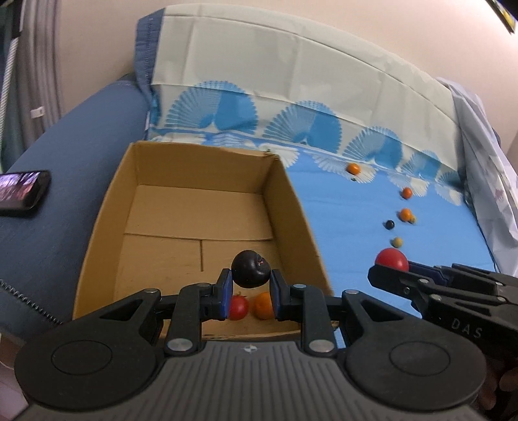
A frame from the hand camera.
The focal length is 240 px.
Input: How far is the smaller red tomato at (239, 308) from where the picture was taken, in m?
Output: It's roughly 0.309 m from the lens.
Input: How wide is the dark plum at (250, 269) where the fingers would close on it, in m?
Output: I'd say 0.025 m.
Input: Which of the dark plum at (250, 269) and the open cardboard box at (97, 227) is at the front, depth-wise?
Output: It's the dark plum.
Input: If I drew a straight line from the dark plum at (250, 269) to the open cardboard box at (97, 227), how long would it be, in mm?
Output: The distance is about 217 mm.
